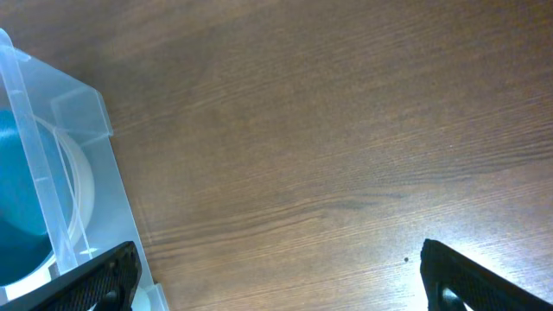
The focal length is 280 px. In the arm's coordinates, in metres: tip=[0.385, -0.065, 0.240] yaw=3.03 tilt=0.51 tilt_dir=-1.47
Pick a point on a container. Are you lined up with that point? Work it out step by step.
Container: pixel (56, 107)
Where the gripper would land: (298, 196)
Error right in the picture ≈ -0.256 m
Error up in the picture ≈ 0.098 m
Picture right, in the arm's axes = (cos(yaw), sin(yaw)) = (cos(3.03), sin(3.03)) = (-0.994, 0.111)
Picture up, in the arm's axes = (-sin(yaw), cos(yaw)) = (-0.111, -0.994)
Move = error right * picture right + error up * picture up = -0.256 * (-0.994, 0.111) + 0.098 * (-0.111, -0.994) = (0.244, -0.126) m
Goal = tip + move = (0.385, -0.065) + (0.244, -0.126) = (0.629, -0.191) m
Distance to move = sqrt(0.244^2 + (-0.126)^2) = 0.275 m
Lined up (within 0.02 m)? 0.275 >= 0.02, so no
